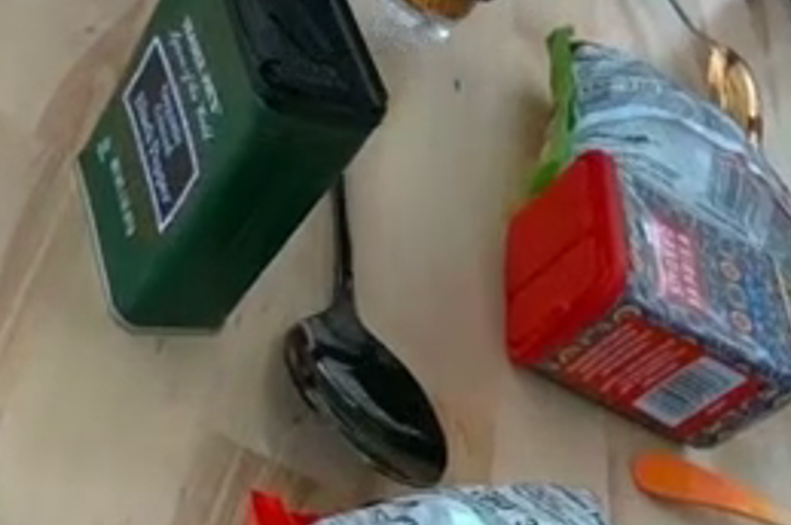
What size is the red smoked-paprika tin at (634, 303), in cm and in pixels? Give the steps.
Actual size ≈ 10.3 cm
Edges: (512, 228), (790, 399)
Apparent size = √((790 - 512)² + (399 - 228)²) = 326 px
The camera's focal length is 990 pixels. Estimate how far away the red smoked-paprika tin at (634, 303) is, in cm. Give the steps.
Depth = focal length · actual size / apparent size = 990 · 10.3 / 326 = 31.3 cm
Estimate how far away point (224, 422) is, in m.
0.249
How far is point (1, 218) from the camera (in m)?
0.248
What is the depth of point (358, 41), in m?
0.209
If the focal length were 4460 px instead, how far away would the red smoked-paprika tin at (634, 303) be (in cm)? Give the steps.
Depth = focal length · actual size / apparent size = 4460 · 10.3 / 326 = 140.9 cm
